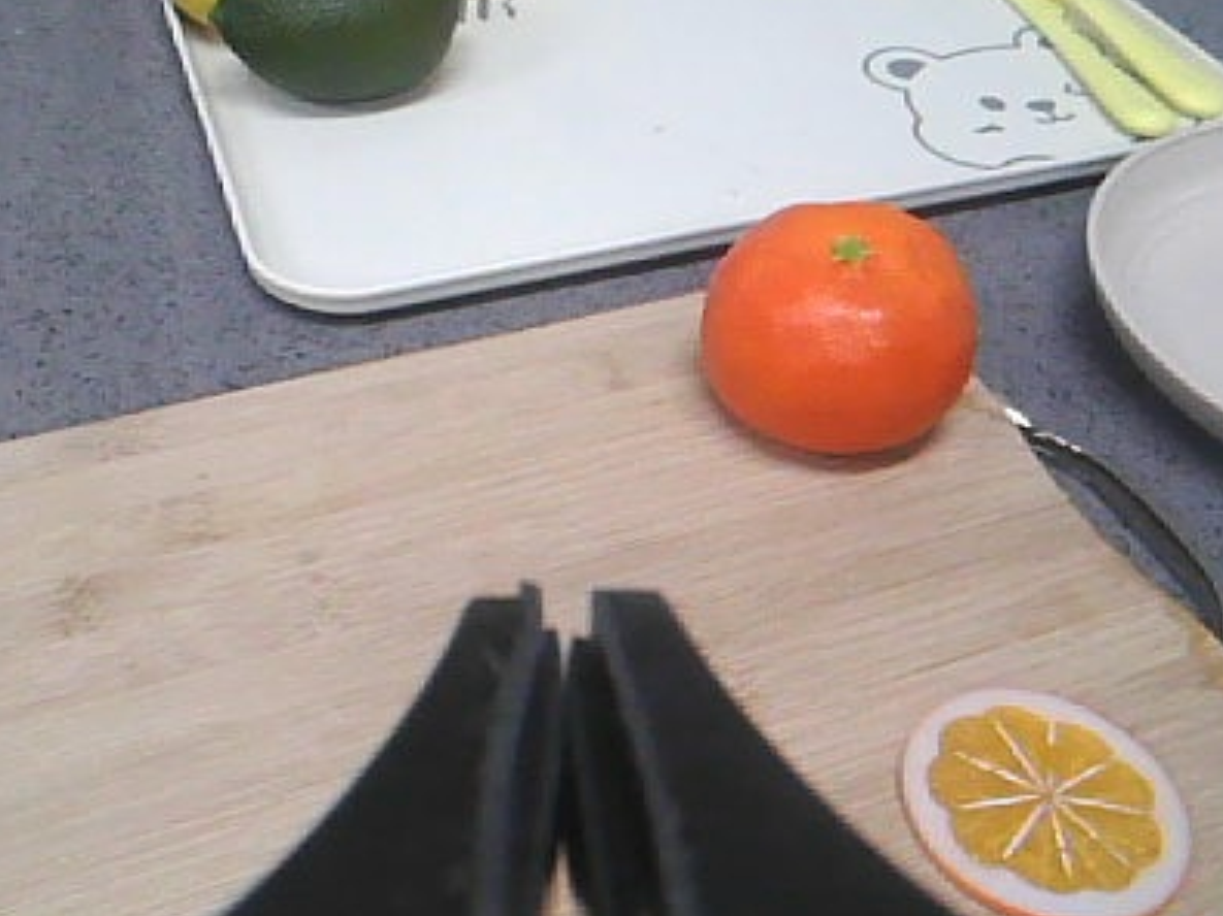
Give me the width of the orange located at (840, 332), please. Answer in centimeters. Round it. ~7 centimeters.
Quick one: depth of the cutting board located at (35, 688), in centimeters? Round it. ~34 centimeters.
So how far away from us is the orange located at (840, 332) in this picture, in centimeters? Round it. ~37 centimeters.
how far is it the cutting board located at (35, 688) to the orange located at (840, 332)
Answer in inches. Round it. ~8 inches.
